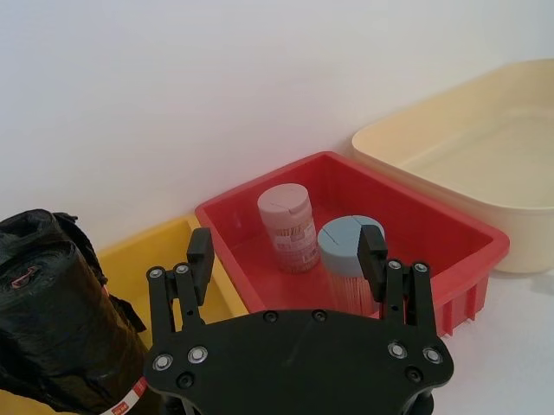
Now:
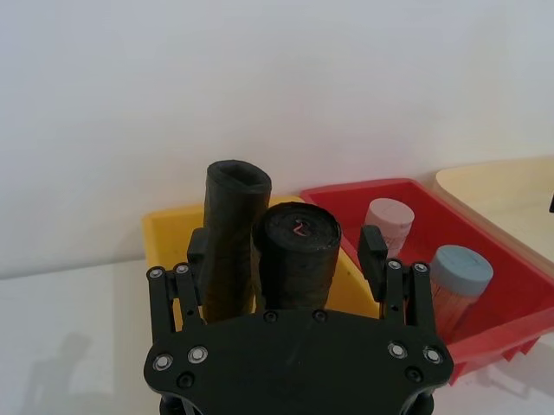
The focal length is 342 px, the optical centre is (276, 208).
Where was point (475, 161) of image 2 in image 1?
[399, 107]
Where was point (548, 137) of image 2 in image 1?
[479, 52]
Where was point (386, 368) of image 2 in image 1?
on the gripper
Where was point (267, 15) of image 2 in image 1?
[37, 44]
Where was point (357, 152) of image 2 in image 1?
[238, 146]
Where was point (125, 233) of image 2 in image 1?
hidden
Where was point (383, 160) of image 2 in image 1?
[277, 144]
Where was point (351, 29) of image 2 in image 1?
[152, 23]
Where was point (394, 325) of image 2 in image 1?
on the gripper
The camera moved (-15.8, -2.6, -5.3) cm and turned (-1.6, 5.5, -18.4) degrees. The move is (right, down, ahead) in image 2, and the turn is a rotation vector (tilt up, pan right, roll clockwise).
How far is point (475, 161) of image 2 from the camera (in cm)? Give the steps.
In image 1: (399, 107)
Lens distortion: small
Corrected for the turn = (399, 107) rotated by (1.6, -5.5, 18.4) degrees = (390, 138)
Parallax in x = 390 - 475 = -85 px
Pixels from centre = 390 - 276 = 114 px
Depth = (focal length · move right - pixels from centre · move ahead) / parallax = (342 · (-15.8) - 114 · (-5.3)) / (-85) = (-5403.6 - (-604.2)) / (-85) = -4799.4 / (-85) = 56.5 cm
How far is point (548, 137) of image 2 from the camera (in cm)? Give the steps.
In image 1: (479, 52)
Lens distortion: small
Corrected for the turn = (479, 52) rotated by (1.6, -5.5, 18.4) degrees = (477, 114)
Parallax in x = 477 - 548 = -71 px
Pixels from centre = 477 - 276 = 201 px
Depth = (focal length · move right - pixels from centre · move ahead) / parallax = (342 · (-15.8) - 201 · (-5.3)) / (-71) = (-5403.6 - (-1065.3)) / (-71) = -4338.3 / (-71) = 61.1 cm
